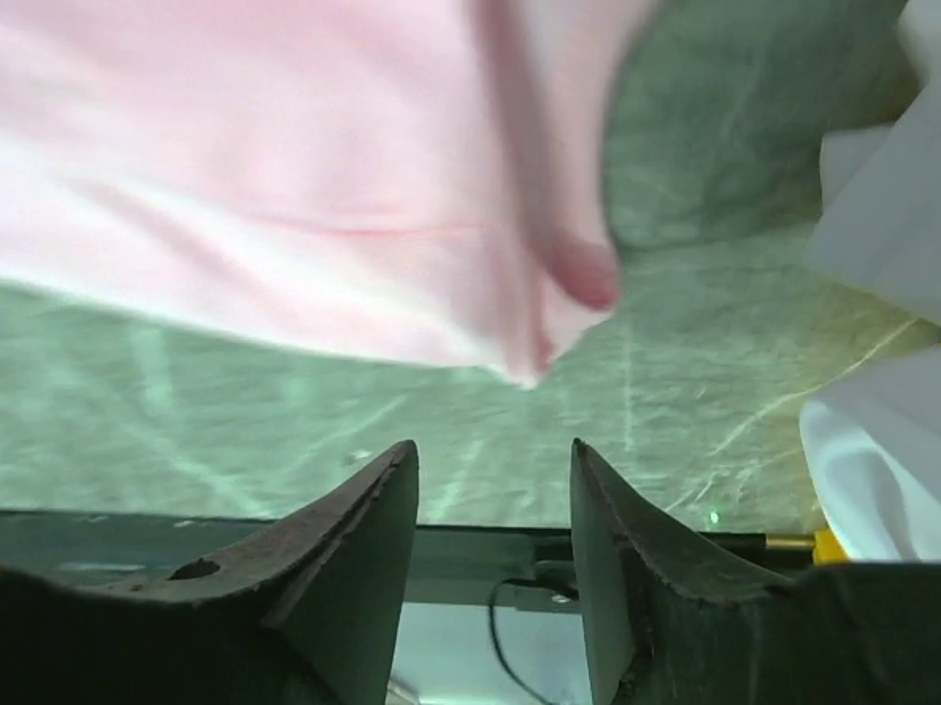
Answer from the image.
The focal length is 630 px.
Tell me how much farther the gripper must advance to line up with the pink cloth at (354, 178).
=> around 5.6 centimeters
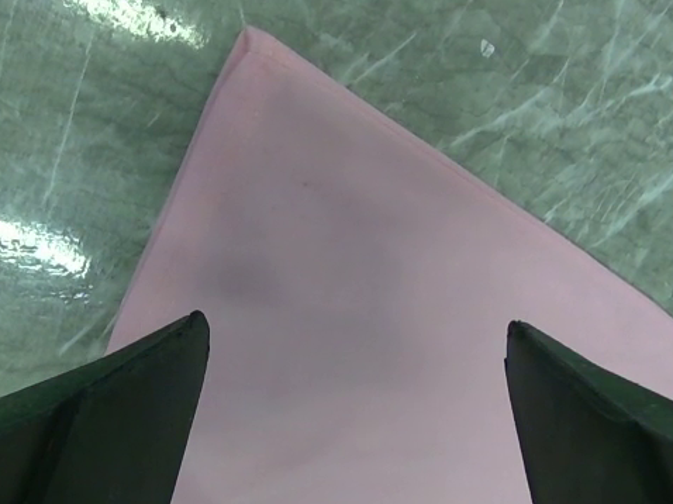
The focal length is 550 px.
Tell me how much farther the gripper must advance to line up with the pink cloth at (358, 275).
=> around 7.0 centimeters
